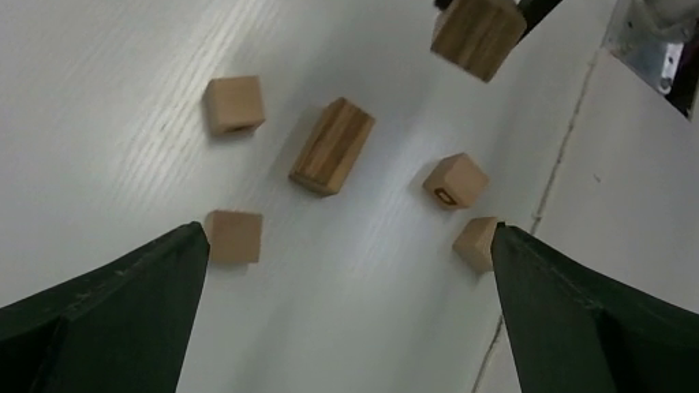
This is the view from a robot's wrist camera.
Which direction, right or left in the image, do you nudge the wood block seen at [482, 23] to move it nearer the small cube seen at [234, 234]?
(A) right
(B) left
(B) left
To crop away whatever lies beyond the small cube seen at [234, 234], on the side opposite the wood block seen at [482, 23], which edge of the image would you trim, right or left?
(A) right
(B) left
(B) left
